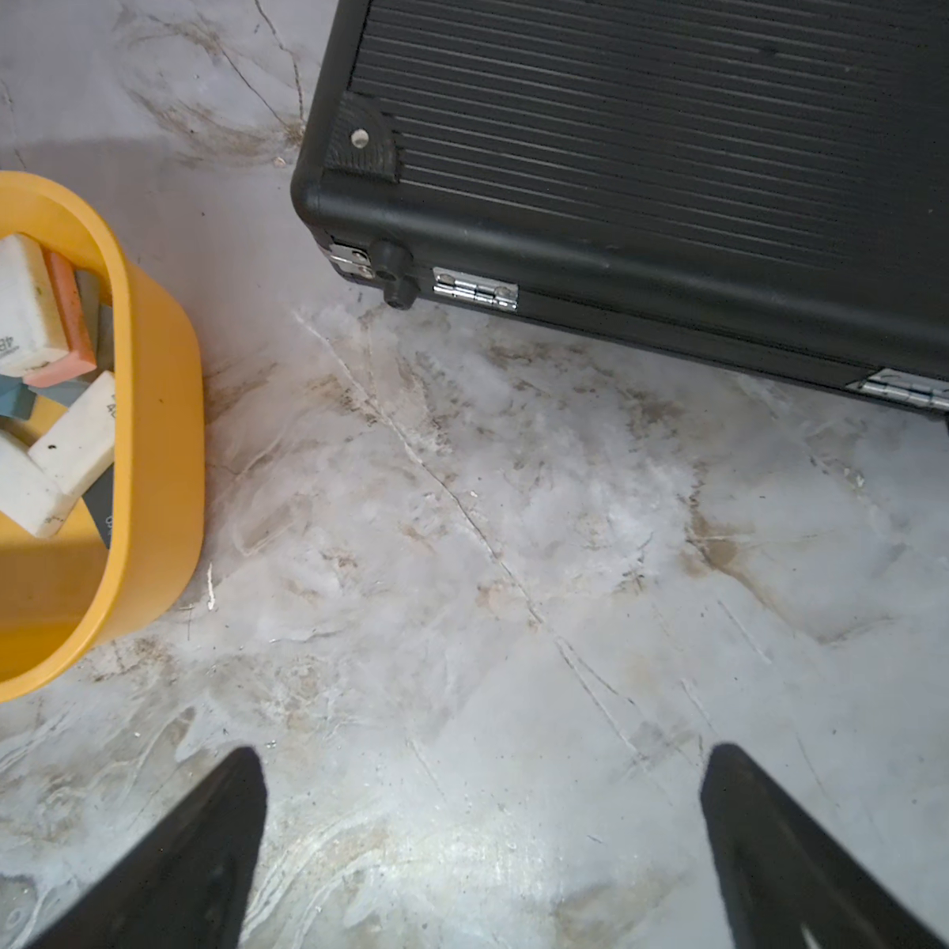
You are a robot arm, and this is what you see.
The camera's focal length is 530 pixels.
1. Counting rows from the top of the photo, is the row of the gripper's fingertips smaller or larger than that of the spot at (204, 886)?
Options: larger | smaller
smaller
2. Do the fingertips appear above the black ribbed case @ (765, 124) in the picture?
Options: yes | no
no
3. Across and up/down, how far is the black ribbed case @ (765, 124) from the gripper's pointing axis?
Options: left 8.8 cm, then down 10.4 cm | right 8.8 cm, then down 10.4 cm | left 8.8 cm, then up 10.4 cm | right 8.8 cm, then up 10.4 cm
right 8.8 cm, then up 10.4 cm
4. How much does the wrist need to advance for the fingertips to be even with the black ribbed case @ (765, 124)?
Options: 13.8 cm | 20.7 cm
13.8 cm
